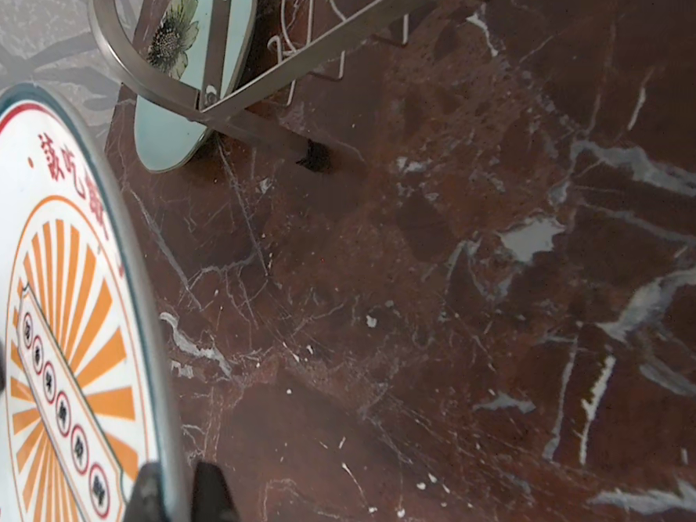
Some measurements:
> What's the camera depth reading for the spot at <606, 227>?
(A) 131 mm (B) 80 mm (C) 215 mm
C
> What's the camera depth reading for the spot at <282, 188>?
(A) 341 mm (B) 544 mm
A
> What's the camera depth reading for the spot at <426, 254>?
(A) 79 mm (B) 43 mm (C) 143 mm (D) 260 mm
D
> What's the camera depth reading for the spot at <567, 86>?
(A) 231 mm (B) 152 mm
A
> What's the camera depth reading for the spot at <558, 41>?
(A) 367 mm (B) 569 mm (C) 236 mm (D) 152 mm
C
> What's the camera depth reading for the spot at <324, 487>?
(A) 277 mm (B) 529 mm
A
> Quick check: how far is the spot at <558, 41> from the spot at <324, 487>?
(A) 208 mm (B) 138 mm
A
